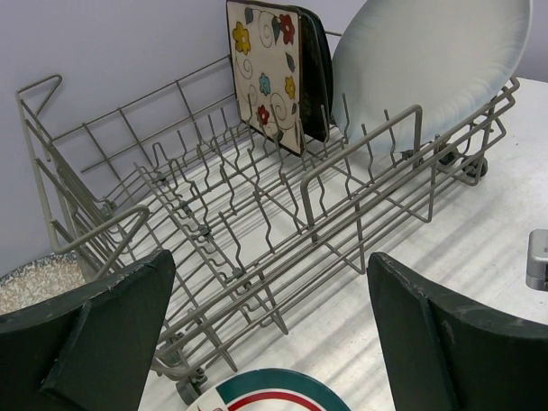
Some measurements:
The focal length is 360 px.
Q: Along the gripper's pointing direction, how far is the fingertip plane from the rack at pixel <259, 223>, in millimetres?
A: Approximately 252 millimetres
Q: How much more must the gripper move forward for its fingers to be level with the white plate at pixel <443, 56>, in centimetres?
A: Approximately 32 centimetres
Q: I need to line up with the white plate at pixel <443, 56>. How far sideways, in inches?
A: Right 7 inches
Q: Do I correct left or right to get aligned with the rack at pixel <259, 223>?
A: Left
